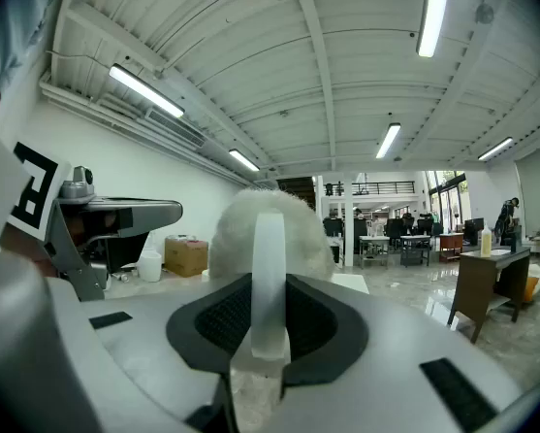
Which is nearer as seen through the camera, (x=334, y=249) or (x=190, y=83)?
(x=190, y=83)

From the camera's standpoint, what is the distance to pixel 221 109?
2021 millimetres

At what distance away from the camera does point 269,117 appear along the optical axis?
7.411ft

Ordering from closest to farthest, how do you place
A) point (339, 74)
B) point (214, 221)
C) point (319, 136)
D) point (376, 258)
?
point (339, 74) → point (319, 136) → point (376, 258) → point (214, 221)

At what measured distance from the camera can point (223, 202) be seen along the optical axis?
4618 mm

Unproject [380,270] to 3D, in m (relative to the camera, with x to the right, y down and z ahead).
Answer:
(2.674, 1.361, 3.011)

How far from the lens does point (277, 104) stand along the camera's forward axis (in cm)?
191.9

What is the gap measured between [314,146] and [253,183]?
9.182 ft

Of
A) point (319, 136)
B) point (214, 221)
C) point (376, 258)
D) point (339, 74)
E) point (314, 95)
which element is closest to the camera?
point (339, 74)

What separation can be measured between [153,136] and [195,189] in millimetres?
1740

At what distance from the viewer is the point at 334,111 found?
1.93 meters

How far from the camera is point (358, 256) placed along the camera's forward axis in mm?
3784

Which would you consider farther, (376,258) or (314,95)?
(376,258)

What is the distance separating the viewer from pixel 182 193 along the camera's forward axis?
10.885 feet

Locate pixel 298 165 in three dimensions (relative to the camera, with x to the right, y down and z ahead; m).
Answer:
(0.859, -1.546, 4.259)

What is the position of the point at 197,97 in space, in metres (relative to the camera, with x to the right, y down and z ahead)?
(-1.055, -1.677, 1.593)

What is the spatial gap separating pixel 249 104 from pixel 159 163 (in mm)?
2370

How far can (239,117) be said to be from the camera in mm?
2261

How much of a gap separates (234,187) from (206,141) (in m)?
2.21

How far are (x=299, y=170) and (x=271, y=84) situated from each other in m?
3.02

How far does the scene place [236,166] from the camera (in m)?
4.40

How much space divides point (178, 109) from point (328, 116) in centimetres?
222.4
